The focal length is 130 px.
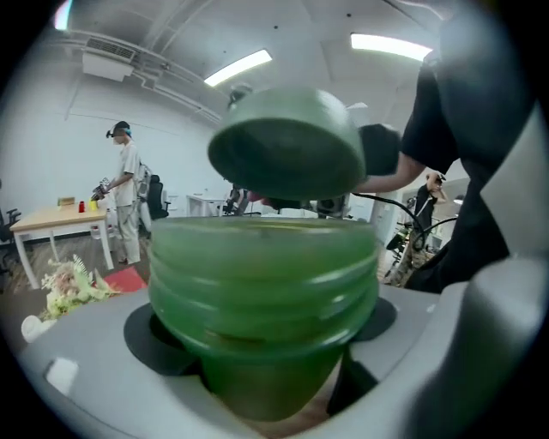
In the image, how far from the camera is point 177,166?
8.585 feet

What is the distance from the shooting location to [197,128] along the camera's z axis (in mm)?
2702

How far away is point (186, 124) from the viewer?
2.425 meters

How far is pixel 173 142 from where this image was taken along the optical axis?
7.653 ft

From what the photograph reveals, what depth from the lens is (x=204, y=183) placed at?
11.139 ft

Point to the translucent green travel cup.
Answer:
(262,284)

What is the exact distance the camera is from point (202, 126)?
280.1 centimetres
